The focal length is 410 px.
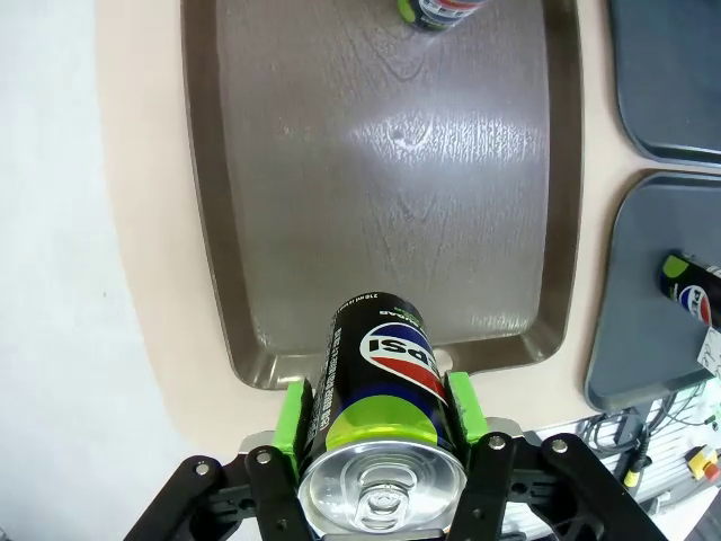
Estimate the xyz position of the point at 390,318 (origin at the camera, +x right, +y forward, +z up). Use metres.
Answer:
(0.009, 0.158, -0.010)

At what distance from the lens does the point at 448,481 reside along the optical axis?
0.332ft

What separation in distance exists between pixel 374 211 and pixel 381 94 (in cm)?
8.8

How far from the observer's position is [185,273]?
0.312 m

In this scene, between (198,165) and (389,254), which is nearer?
(198,165)

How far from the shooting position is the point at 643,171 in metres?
0.305

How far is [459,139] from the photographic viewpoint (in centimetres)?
28.5

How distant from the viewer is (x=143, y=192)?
11.09 inches

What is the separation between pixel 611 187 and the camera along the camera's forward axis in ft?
1.015

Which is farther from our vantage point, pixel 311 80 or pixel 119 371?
pixel 119 371

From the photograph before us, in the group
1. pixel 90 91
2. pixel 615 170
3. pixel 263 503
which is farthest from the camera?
pixel 615 170

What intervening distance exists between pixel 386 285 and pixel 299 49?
195mm

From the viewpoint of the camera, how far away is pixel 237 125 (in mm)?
269

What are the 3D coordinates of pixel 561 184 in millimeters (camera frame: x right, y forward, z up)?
(155, 295, 86)

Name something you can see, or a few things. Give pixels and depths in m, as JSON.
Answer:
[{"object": "brown tray", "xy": [383, 169], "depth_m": 0.291}]

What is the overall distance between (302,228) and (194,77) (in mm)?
139

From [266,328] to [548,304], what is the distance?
0.248 meters

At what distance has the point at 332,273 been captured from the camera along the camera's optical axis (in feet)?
1.052
